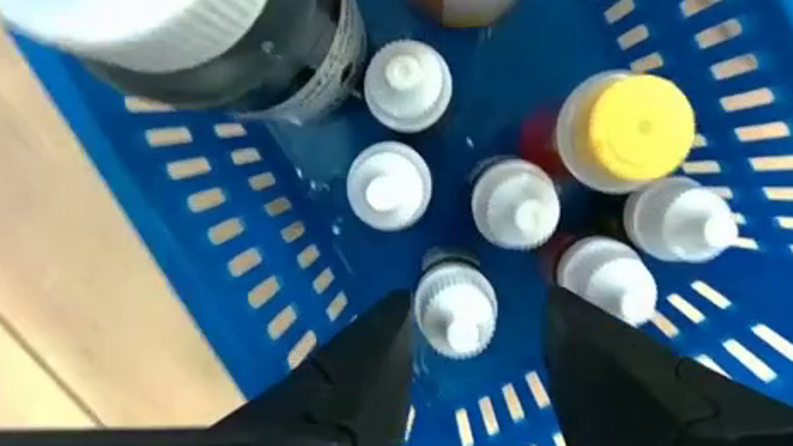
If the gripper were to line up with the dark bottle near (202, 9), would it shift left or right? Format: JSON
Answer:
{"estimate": "left"}
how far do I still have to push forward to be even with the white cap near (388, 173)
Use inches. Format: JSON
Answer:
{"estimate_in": 0.2}
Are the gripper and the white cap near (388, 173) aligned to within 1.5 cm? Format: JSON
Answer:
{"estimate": false}
